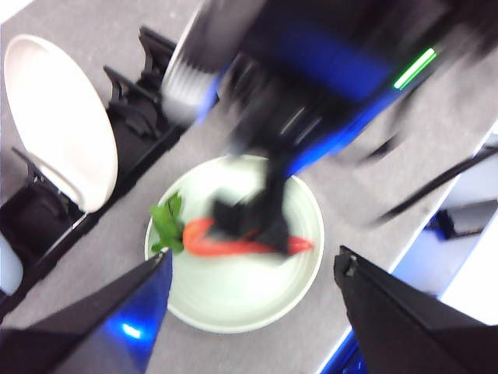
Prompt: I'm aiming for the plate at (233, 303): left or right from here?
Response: Left

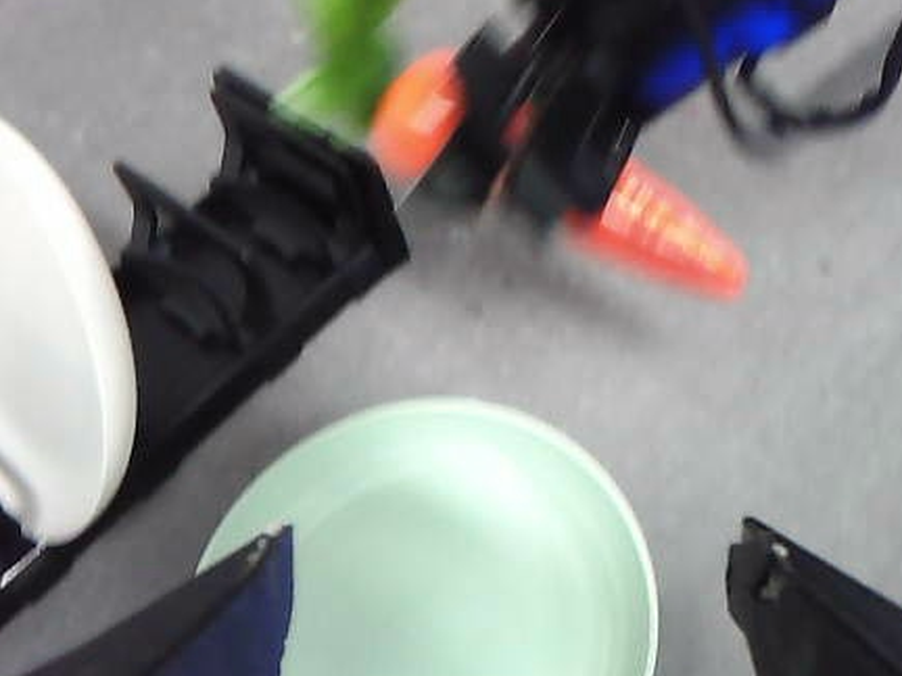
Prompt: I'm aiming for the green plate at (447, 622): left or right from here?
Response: Left

